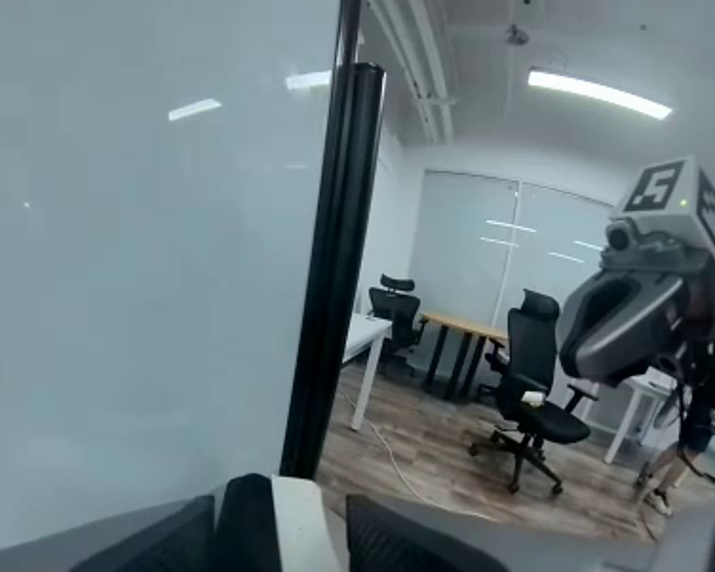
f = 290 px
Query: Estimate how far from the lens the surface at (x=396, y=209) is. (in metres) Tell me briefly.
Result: 3.50 m from the camera.
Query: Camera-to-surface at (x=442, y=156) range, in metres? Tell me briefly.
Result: I'd estimate 3.56 m.
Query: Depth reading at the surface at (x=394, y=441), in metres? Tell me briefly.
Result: The depth is 1.79 m.
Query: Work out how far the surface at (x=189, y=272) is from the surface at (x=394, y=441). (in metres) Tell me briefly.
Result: roughly 2.04 m
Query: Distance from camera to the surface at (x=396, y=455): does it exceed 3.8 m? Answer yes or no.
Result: no
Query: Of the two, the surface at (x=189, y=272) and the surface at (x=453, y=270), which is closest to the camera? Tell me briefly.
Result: I'd say the surface at (x=189, y=272).
